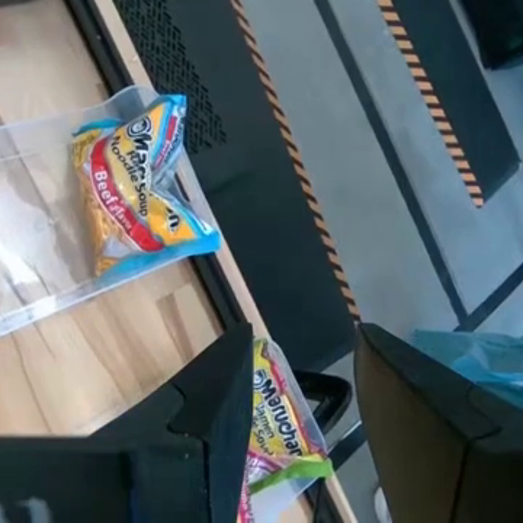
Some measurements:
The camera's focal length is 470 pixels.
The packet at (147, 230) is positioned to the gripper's left.
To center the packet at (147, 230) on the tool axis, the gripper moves 10.0 cm to the left and 4.9 cm down.
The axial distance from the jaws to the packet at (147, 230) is 25.4 cm.
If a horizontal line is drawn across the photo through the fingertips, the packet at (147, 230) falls above it.
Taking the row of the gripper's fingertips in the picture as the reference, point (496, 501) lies below it.
